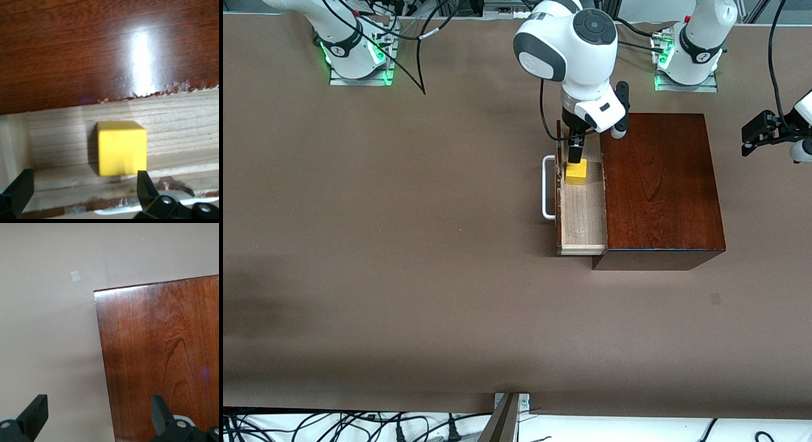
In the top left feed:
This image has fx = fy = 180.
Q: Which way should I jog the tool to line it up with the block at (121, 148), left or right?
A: right
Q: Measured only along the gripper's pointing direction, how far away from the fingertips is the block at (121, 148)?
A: 0.7 in
